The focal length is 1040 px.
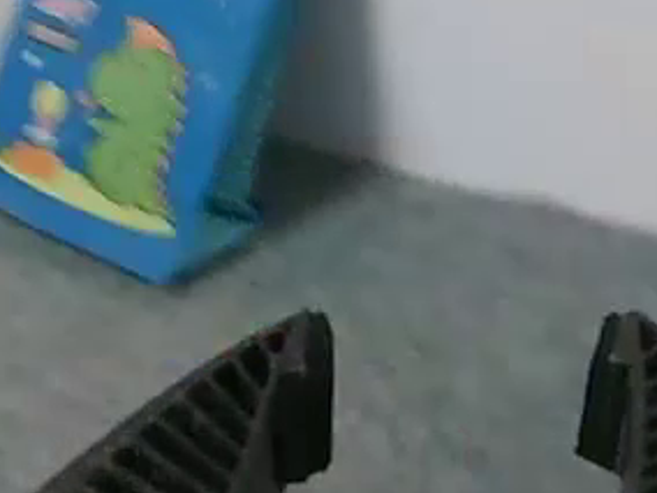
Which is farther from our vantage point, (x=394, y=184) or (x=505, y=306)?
(x=394, y=184)

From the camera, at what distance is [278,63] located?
539 mm

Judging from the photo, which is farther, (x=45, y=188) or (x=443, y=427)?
(x=45, y=188)

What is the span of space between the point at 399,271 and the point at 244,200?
0.095 metres

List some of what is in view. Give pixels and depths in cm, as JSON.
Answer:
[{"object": "blue dinosaur-print bag", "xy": [156, 24], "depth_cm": 56.5}]

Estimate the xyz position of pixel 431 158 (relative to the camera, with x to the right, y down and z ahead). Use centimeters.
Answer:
(5.9, -5.0, 59.4)

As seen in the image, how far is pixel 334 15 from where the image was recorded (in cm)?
58.8

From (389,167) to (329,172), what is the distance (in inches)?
1.42

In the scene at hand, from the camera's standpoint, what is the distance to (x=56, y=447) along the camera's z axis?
1.517 ft

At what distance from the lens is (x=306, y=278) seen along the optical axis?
53.2 cm

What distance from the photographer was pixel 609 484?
0.388 metres

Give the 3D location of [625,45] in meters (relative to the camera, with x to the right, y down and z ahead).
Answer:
(0.140, -0.095, 0.477)

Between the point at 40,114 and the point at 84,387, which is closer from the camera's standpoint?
the point at 84,387

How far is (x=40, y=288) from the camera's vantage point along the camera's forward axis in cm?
57.0

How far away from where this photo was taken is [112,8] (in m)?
0.587

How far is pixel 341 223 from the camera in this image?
569mm

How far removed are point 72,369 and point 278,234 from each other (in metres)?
0.128

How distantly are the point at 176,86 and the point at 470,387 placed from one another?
0.749 ft
